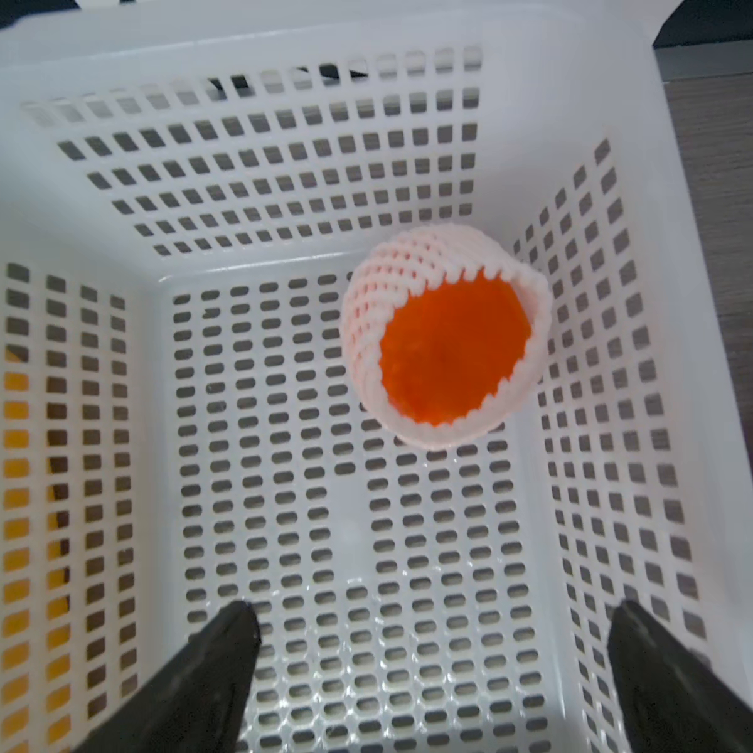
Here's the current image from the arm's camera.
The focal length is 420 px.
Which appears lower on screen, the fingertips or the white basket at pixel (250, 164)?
the fingertips

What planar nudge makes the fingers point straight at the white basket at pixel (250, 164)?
3.2 inches to the left, 3.3 inches up

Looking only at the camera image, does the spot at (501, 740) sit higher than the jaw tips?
no

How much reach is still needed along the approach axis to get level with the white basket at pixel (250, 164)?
5.3 inches

